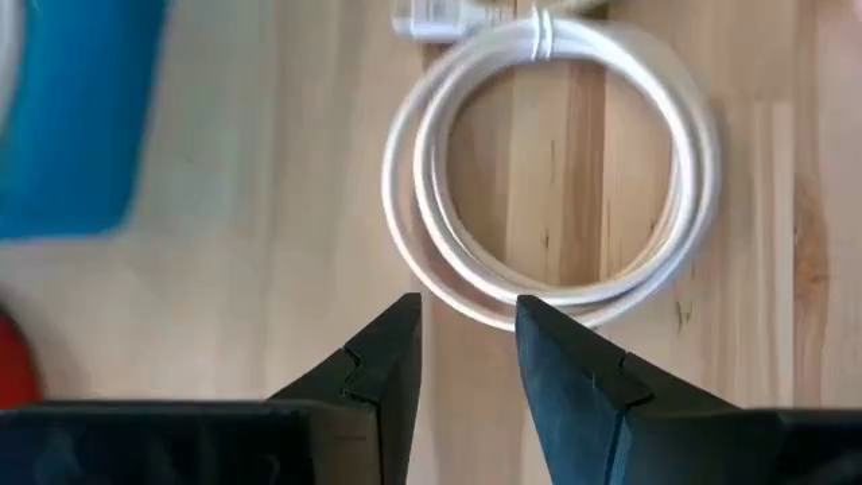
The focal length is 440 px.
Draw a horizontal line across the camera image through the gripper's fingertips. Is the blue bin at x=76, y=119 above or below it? Above.
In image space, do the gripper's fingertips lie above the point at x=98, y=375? Yes.
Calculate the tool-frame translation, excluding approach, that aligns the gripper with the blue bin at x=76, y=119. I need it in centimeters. 15.1 cm to the left, 4.4 cm up.
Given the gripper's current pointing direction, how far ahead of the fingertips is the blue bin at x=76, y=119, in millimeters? Around 79 mm.
